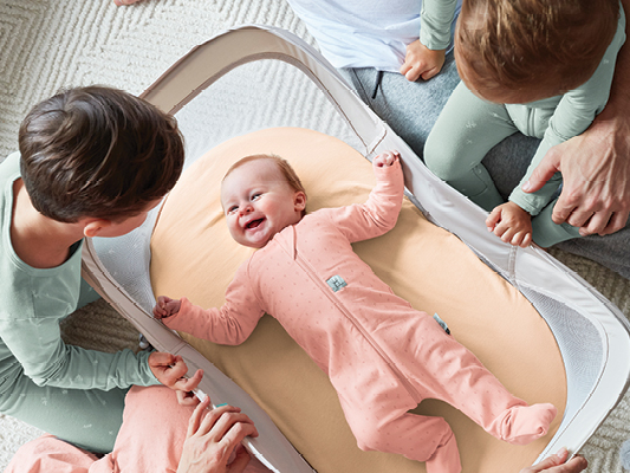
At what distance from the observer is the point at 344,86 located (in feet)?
3.24

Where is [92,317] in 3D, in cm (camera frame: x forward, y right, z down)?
(126, -43, 16)

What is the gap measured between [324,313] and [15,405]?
20.8 inches

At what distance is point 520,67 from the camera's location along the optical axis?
0.64 metres

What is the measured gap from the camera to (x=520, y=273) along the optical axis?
97 cm

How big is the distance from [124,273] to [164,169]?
371mm

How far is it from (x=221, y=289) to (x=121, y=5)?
2.42ft

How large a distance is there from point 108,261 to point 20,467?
359mm

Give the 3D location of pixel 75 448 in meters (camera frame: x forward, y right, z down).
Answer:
(1.08, -0.40, 0.36)

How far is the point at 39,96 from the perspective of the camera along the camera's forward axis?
1.39 metres

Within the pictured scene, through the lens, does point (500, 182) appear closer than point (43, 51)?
Yes

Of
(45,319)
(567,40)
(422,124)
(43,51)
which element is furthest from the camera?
(43,51)

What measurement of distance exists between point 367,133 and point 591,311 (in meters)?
0.46

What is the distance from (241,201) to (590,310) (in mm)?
570

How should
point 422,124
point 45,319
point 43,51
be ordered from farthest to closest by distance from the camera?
point 43,51 → point 422,124 → point 45,319

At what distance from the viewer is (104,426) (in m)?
1.08

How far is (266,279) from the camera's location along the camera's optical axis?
1.01 m

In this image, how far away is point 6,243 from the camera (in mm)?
814

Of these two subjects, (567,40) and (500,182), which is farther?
(500,182)

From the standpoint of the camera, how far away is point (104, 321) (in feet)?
4.12

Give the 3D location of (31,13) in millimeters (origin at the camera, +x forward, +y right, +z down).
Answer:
(1436, -623, -493)

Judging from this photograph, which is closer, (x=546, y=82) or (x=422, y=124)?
(x=546, y=82)

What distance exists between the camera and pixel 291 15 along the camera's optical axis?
1352mm
